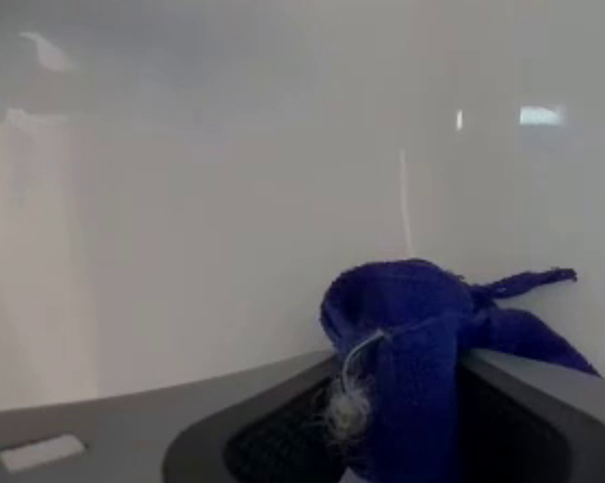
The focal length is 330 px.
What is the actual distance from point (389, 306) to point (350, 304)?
14mm

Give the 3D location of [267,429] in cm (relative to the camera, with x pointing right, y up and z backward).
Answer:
(-1.0, -4.4, -7.7)

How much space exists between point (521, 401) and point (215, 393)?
75 millimetres

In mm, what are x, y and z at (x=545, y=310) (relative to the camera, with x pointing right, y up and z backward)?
(98, -33, -112)

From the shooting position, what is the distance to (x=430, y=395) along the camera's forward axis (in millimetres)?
89

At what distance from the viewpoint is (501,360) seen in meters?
0.087

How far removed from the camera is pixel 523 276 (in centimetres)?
11.5

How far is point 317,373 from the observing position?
0.097 m

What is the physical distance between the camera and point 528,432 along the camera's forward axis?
62 mm

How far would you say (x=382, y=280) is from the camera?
10.3cm

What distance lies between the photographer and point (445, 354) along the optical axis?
9.2 centimetres

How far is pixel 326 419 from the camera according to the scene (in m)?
0.097

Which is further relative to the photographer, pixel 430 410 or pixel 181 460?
pixel 430 410

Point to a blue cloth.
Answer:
[421,390]

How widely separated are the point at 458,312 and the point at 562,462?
55 millimetres
